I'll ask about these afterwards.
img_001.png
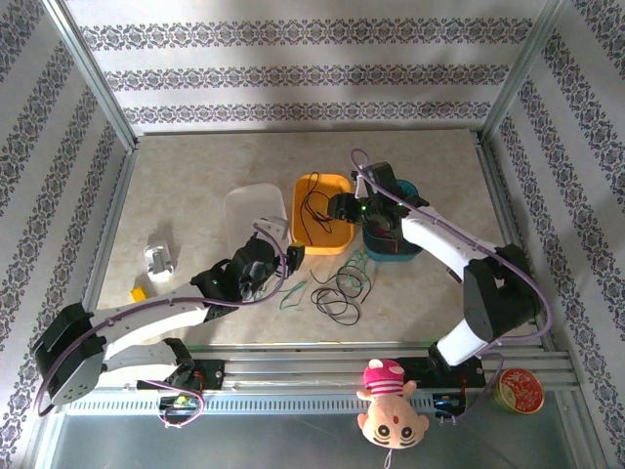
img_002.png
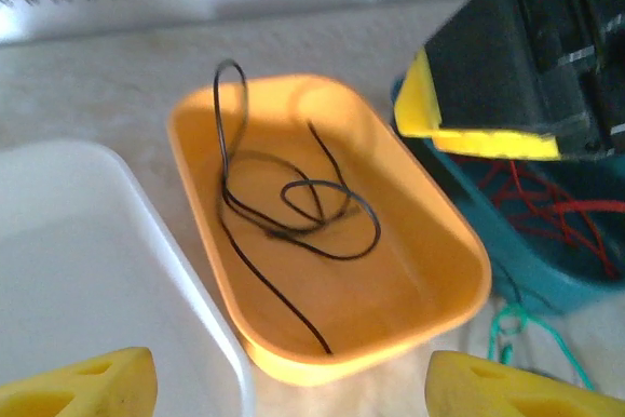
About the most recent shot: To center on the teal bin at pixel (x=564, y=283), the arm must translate right.
